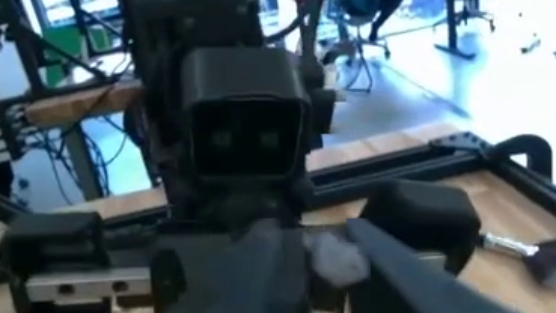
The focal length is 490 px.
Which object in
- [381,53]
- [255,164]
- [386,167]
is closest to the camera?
[255,164]

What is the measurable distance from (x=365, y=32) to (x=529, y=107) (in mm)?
1644

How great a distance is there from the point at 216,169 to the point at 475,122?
2963mm

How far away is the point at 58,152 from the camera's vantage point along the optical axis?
1.708 meters

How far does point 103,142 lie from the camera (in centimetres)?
200.1

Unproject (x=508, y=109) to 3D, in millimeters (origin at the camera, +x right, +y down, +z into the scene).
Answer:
(1399, -288, 2980)

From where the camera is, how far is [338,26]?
397.5cm

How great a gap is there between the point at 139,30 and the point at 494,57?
4292mm

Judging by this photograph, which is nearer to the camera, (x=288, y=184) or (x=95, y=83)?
(x=288, y=184)

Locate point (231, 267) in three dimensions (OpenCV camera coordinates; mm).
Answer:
(-8, 18, 80)

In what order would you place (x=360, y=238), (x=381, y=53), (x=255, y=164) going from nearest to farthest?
(x=360, y=238) → (x=255, y=164) → (x=381, y=53)

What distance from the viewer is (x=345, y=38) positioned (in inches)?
158.54

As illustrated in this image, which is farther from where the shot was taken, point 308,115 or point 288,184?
point 288,184

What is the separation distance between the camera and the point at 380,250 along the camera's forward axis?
87 millimetres

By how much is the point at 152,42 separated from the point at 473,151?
0.488 meters

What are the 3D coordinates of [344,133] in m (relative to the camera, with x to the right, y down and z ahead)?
(0.404, -0.143, 3.001)

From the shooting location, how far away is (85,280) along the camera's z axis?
0.599 ft

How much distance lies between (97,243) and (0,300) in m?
0.445

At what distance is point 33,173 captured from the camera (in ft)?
5.946

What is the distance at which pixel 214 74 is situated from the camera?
188 mm

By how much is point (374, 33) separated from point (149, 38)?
4075mm

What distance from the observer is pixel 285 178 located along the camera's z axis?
8.19 inches
